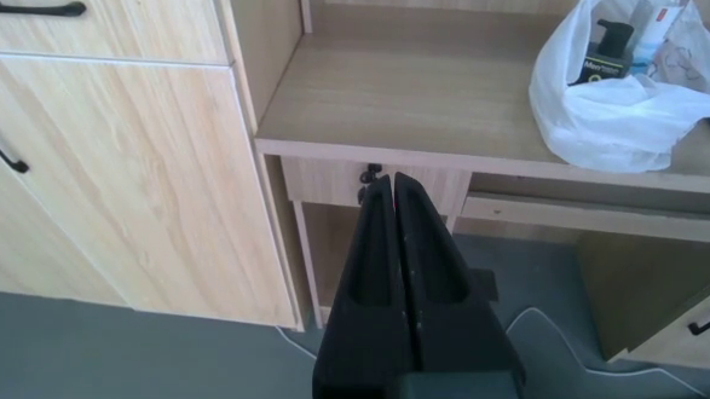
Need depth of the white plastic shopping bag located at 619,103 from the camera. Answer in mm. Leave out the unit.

488

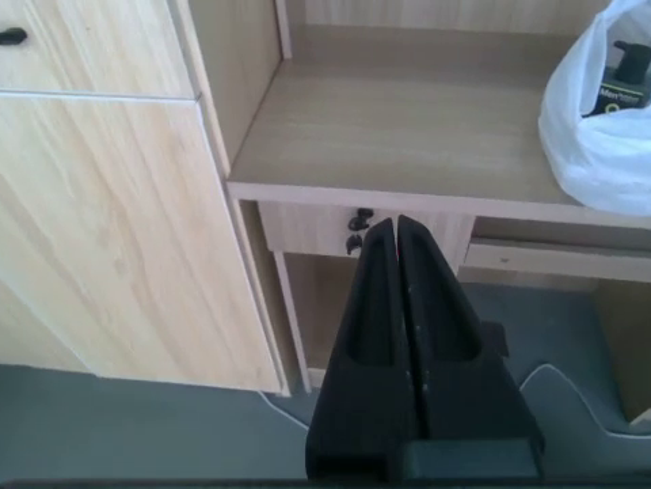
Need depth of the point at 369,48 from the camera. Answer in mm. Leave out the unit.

785

